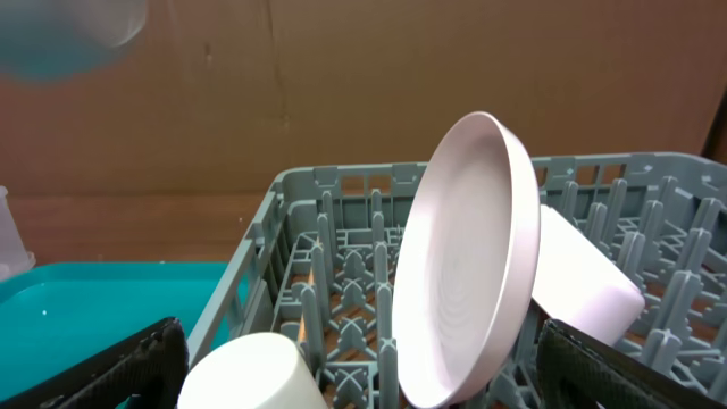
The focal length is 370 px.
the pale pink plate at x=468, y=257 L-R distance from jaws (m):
0.07 right
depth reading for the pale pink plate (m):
0.25
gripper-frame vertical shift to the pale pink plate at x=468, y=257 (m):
0.07 down
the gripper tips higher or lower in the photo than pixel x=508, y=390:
higher
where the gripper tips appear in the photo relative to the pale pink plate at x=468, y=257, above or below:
below
